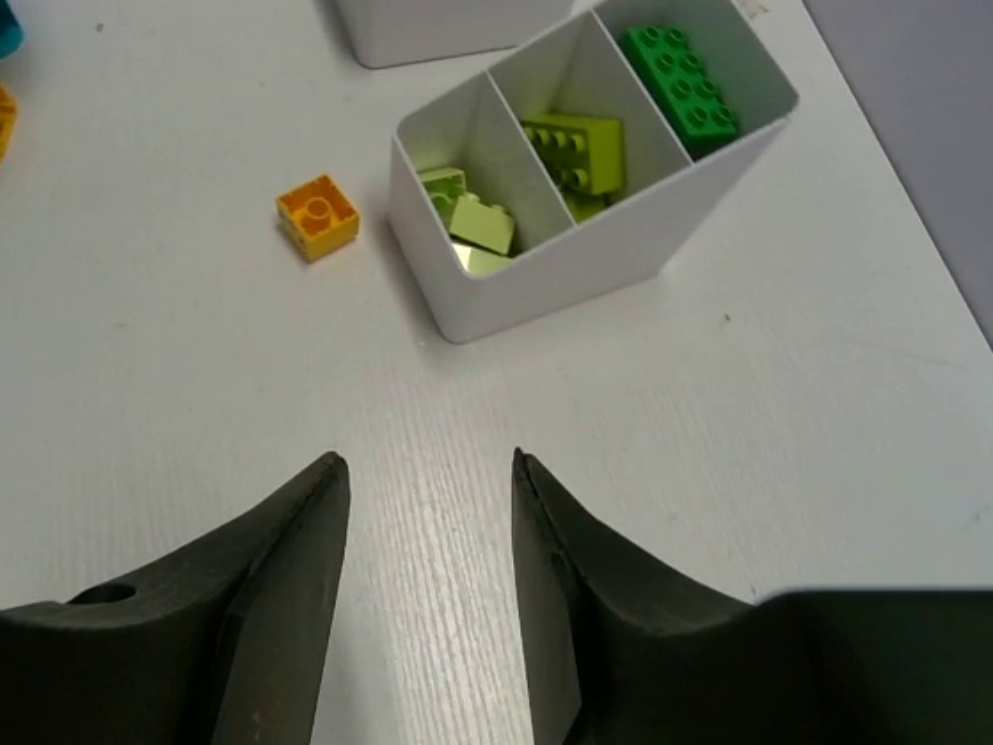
**Sharing only one half of the picture, right or left, which half would mostly show the dark green lego at x=661, y=57?**
right

**Would it be wrong to say the gripper is to the right of the dark green lego at x=661, y=57 in the wrist camera image?**
yes

**If I widen the canvas only on the side where the orange lego at x=318, y=214 lies relative to the gripper, do I extend the right or left edge?**
left

**From the wrist camera's view, if the gripper slides left, is it moving toward or away from the orange lego at x=318, y=214?**
toward

